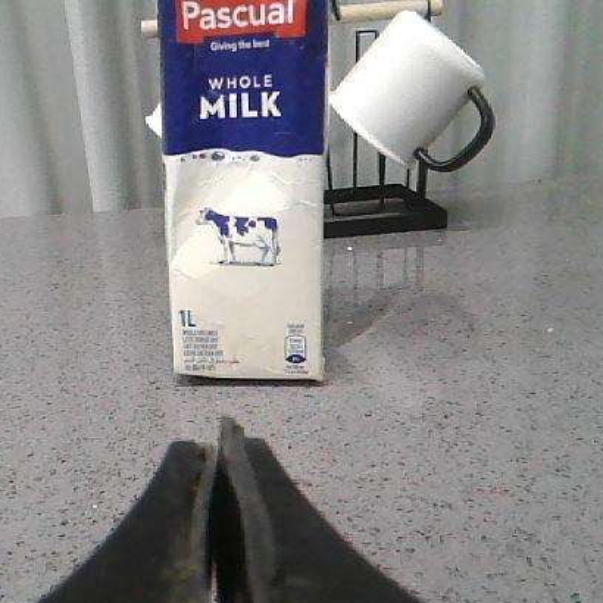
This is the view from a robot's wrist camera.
Q1. Does the end effector need a leftward or rightward shift to align with the milk carton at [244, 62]? Reply in plain English.
A1. In this image, the milk carton sits on the gripper's right.

Q2. how far forward must the claw go to be level with the milk carton
Reply in plain English.
A2. The approach depth from the fingertips to the milk carton is about 23 centimetres.

Q3. From the wrist camera's point of view, how high or low is the milk carton relative to the gripper's aim? Reply in plain English.
A3. The TCP, moving up or down in the tool frame to center on the milk carton, needs to go 7 centimetres up.

